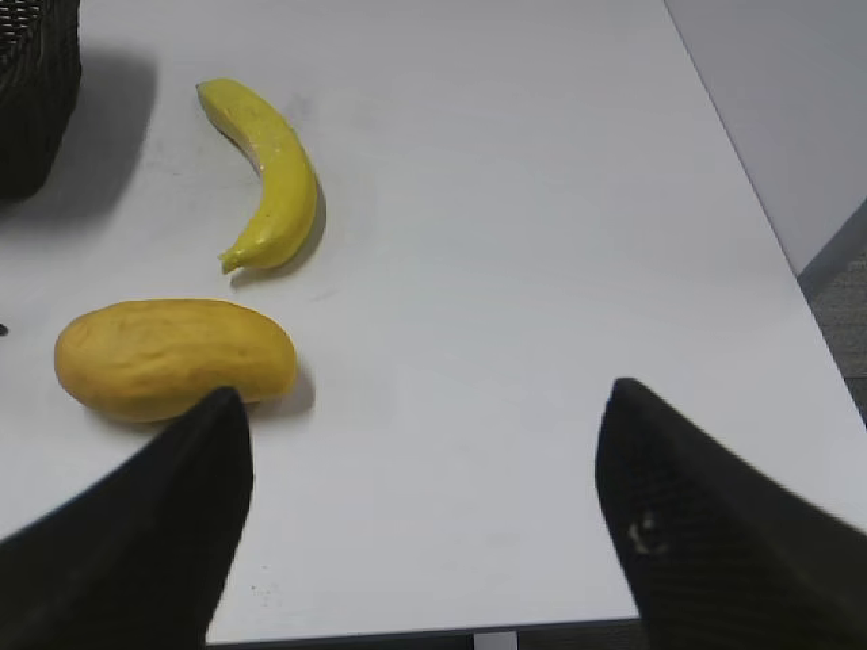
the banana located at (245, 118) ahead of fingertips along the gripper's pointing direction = 14 inches.
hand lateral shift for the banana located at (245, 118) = 5 inches left.
